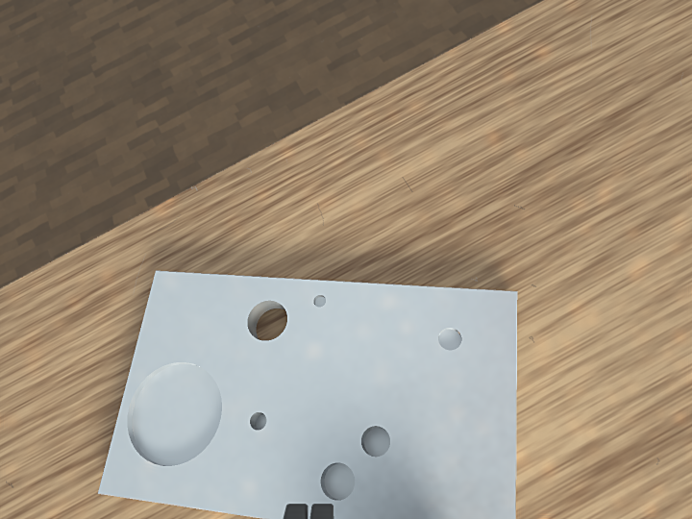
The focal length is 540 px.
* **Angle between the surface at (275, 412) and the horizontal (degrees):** 0°
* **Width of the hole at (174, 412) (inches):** 2 inches
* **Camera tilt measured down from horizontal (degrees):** 66°
